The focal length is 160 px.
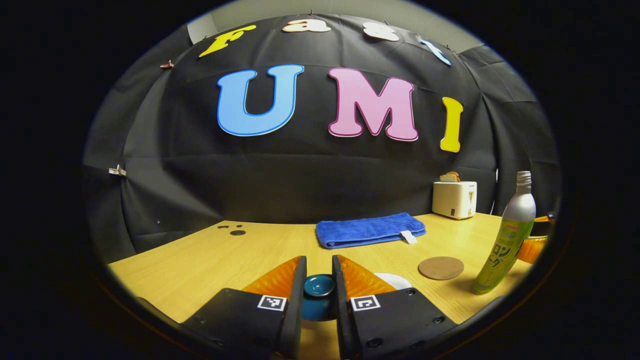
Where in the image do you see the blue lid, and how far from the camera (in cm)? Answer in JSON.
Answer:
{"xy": [319, 291], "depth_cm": 9.3}

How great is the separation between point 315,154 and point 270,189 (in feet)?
0.676

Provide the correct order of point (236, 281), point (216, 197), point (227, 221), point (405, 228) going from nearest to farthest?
1. point (236, 281)
2. point (405, 228)
3. point (216, 197)
4. point (227, 221)

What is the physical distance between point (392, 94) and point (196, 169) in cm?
80.6

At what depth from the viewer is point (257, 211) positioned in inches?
21.79

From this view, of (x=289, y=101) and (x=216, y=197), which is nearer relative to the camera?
(x=289, y=101)

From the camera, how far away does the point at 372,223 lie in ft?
1.578

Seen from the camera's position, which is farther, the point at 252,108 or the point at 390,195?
the point at 390,195

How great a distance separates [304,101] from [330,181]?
32.2 centimetres

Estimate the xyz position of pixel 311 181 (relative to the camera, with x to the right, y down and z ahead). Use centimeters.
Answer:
(-2.4, -1.0, 53.8)

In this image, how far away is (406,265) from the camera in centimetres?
23.6

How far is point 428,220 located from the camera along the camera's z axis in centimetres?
50.7

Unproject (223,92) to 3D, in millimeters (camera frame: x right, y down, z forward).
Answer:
(-346, -379, 414)

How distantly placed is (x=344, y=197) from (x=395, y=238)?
0.816 ft

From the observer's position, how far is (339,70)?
437mm

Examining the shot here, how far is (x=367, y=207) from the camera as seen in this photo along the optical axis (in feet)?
1.900

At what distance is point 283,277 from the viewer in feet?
0.317

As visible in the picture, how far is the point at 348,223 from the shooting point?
1.646ft
